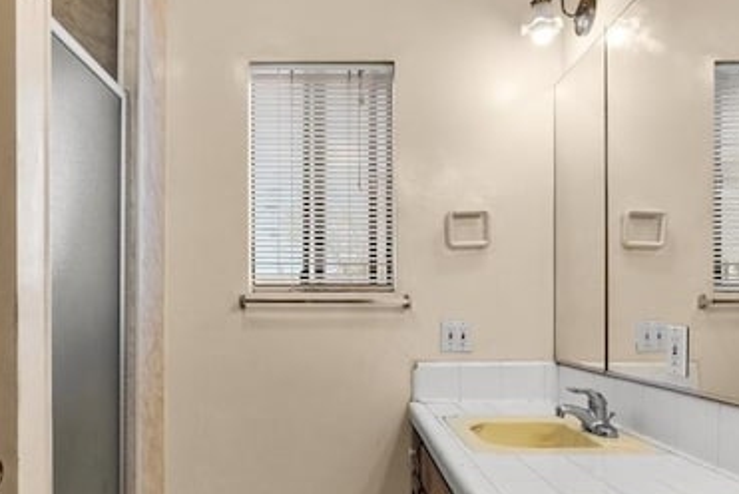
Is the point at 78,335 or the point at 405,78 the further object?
the point at 405,78

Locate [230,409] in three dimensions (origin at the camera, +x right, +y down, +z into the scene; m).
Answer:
(-0.54, 0.63, 2.17)

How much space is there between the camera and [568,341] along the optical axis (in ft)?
7.08

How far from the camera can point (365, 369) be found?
86.9 inches

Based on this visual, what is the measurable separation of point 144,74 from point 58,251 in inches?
33.6

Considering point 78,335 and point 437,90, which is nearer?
point 78,335

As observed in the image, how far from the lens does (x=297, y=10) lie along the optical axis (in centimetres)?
233

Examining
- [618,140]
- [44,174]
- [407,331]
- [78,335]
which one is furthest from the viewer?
[407,331]

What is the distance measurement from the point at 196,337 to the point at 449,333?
970 millimetres

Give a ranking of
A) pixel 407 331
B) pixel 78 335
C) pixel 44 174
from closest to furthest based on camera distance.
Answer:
pixel 44 174 < pixel 78 335 < pixel 407 331

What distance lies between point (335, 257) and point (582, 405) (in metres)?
1.04

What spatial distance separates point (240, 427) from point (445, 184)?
122cm

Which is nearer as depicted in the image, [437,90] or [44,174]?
[44,174]

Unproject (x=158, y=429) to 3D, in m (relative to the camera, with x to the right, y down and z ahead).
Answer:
(-0.78, 0.68, 2.06)

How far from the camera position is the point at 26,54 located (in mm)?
1146

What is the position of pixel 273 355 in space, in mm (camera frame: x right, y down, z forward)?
(-371, 422, 2198)

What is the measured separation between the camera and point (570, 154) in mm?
2205

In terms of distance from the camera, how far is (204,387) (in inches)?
85.4

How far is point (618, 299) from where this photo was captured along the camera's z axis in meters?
1.82

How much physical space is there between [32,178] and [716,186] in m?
1.49

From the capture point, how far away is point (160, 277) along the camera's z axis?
2.12 metres

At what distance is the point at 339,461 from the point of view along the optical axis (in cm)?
217

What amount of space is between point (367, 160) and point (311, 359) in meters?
0.80
